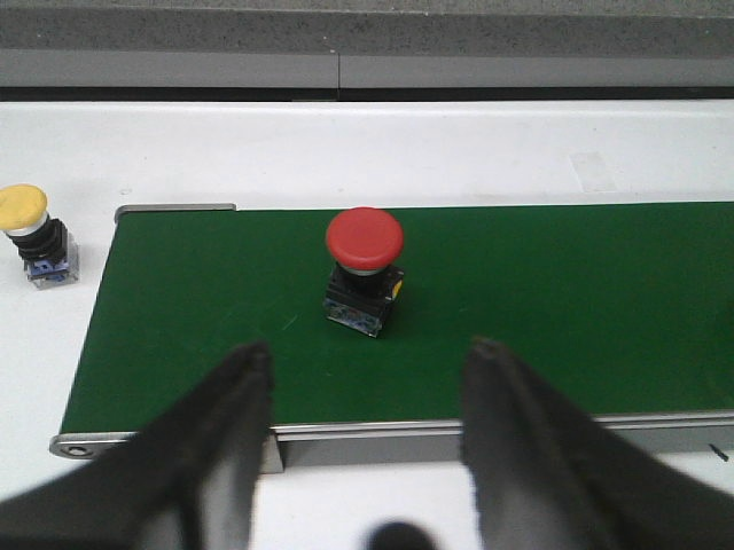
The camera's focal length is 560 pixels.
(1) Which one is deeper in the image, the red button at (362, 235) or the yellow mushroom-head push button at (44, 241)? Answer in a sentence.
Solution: Of the yellow mushroom-head push button at (44, 241) and the red button at (362, 235), the more remote from the camera is the yellow mushroom-head push button.
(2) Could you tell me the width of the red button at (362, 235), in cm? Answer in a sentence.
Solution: The width across the red button at (362, 235) works out to 3.7 cm.
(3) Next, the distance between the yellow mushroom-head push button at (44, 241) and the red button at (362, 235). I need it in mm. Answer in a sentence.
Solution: From the yellow mushroom-head push button at (44, 241) to the red button at (362, 235) it is 246 mm.
